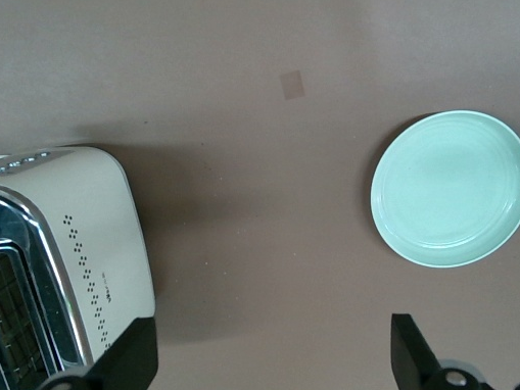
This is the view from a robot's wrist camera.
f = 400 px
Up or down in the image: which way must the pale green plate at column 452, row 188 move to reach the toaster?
Down.
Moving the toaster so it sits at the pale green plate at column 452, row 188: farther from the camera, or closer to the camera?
Farther.
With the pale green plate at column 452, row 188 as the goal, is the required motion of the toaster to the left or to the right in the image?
Right.
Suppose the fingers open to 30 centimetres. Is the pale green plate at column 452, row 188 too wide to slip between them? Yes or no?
No.
